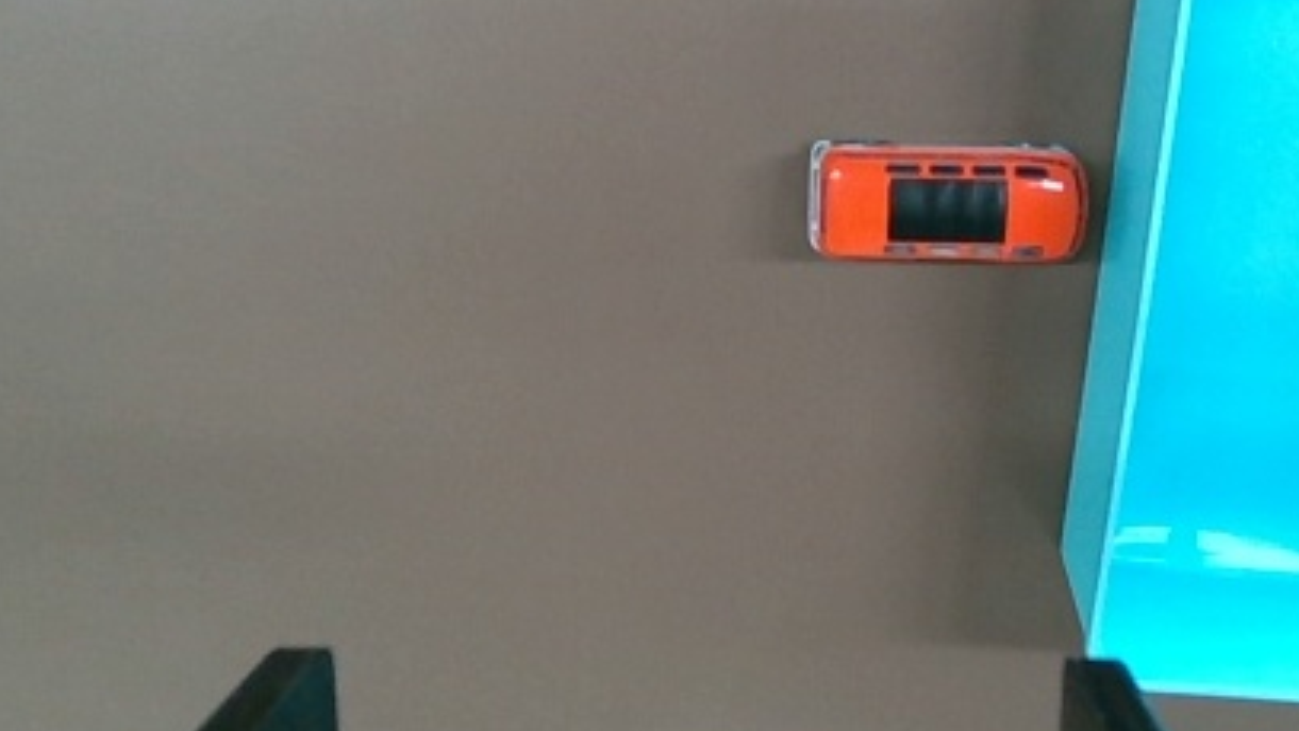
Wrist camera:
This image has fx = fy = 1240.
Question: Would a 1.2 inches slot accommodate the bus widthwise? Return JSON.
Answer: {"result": false}

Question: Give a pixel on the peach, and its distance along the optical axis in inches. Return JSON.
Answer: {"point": null, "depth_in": null}

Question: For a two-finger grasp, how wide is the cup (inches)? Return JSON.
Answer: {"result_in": null}

